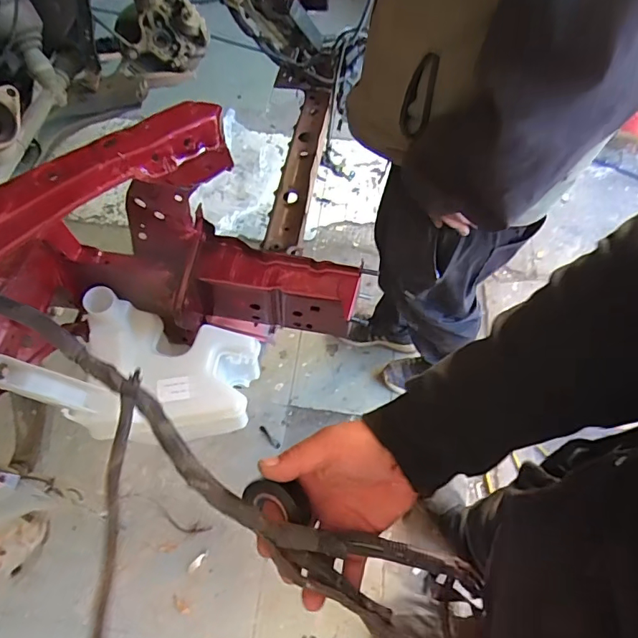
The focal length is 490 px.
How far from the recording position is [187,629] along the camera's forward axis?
1.162 meters

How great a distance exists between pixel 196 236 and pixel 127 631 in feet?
3.380

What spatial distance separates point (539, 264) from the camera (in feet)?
5.739

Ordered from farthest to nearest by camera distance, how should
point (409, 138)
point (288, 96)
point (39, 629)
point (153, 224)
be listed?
point (288, 96)
point (39, 629)
point (409, 138)
point (153, 224)

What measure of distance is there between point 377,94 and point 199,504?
1079 millimetres

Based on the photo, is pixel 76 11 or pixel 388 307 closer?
pixel 76 11

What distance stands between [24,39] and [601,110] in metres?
1.271

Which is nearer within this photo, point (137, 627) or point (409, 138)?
point (409, 138)

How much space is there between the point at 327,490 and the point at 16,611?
1.179 meters

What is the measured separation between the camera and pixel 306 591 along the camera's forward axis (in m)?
0.392

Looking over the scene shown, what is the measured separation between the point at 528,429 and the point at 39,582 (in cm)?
131.9

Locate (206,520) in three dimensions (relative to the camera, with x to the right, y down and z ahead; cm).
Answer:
(-29.3, 52.8, 127.1)

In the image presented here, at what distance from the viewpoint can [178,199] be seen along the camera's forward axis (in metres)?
0.551

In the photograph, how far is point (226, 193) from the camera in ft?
5.941

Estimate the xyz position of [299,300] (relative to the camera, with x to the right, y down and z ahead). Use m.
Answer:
(-0.026, -0.024, 0.639)

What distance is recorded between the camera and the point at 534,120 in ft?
1.489

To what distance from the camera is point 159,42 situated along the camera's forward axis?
63.55 inches

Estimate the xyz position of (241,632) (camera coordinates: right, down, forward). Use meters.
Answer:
(-0.187, 0.755, 1.170)

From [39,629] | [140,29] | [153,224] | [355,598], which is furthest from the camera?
[140,29]

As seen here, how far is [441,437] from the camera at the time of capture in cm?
42.0

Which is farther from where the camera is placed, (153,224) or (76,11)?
(76,11)

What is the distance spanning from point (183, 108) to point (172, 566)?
1.134 metres

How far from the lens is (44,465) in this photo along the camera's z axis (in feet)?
3.331
